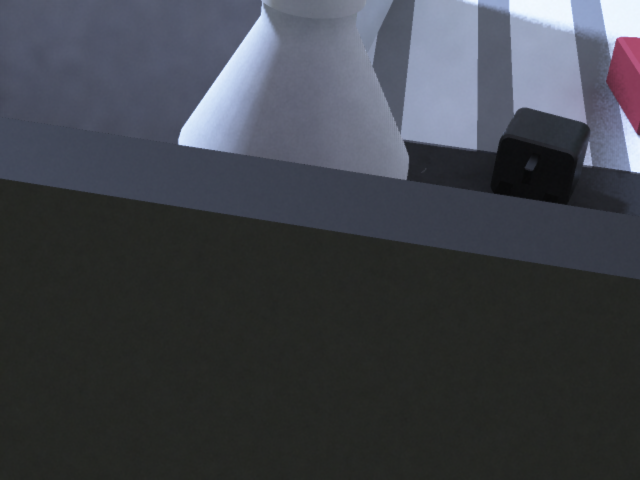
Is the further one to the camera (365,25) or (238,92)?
(365,25)

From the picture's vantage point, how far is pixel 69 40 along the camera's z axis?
64.3 cm

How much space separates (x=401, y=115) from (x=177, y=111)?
0.429 feet

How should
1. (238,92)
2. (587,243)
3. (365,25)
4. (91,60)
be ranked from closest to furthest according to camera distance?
(587,243) → (238,92) → (91,60) → (365,25)

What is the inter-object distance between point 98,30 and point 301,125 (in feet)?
0.95

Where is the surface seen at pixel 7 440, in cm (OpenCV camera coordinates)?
(-5.9, 3.8, 26.1)

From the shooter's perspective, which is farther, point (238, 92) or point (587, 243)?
point (238, 92)

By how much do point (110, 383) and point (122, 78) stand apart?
1.355ft

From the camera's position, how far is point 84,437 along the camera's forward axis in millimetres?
258

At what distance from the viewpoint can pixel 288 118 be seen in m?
0.37

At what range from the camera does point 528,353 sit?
0.23m

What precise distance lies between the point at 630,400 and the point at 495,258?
0.120ft

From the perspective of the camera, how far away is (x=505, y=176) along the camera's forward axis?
2.158ft

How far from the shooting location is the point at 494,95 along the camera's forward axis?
0.75 metres

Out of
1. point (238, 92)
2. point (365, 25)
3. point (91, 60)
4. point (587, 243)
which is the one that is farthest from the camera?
point (365, 25)

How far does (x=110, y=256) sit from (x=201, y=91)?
413 millimetres

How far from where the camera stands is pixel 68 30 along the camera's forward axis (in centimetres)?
64.0

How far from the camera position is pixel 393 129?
39.3cm

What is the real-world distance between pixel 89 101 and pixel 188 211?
442 millimetres

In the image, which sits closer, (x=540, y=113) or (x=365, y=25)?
(x=540, y=113)

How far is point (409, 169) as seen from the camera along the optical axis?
0.68 metres

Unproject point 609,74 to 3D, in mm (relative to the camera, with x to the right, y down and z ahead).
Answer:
(161, -92, 772)

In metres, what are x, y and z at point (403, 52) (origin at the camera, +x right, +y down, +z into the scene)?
(0.047, -0.106, 0.786)
